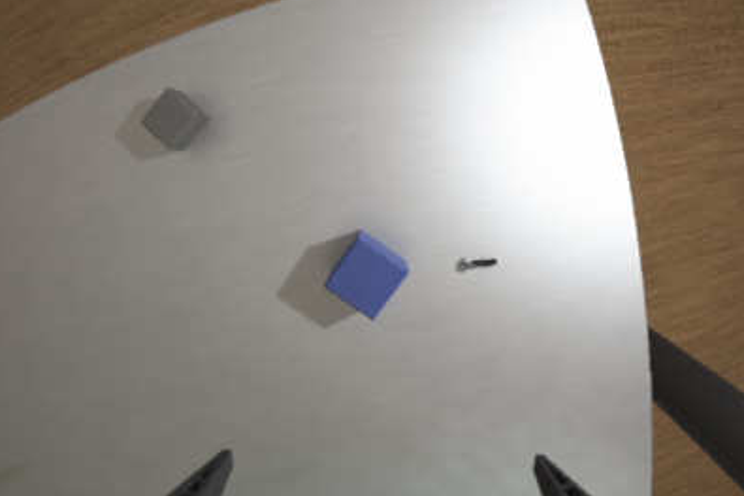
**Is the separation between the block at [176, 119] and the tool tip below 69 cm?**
yes

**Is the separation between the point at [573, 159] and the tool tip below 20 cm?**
no

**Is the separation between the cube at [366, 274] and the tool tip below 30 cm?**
yes

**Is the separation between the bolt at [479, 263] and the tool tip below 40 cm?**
yes

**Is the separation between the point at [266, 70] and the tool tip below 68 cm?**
yes

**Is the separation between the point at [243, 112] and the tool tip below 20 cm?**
no

